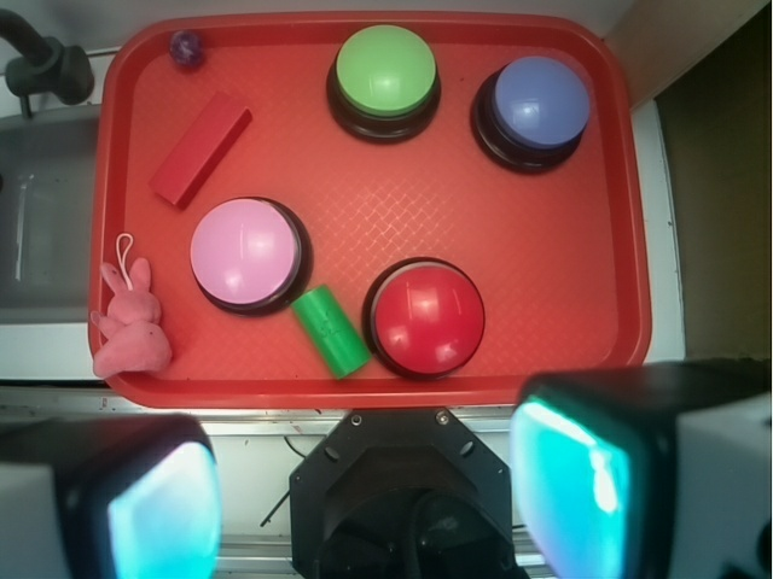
**Tell me: the red tray or the red button at column 425, row 315, which is nearer the camera?**
Closer: the red button

**Let's figure out how wide the small red rectangular block is.**
roughly 0.033 m

**Can the hand, opened 0.03 m, get around the pink button at column 246, row 253?**
Nope.

**how wide the green cylinder is?**
I'd say 0.029 m.

**Find the true width of the red button at column 425, row 315.**
Approximately 0.077 m.

**Where along the depth axis is the small red rectangular block, counting from the camera?**
About 0.289 m from the camera.

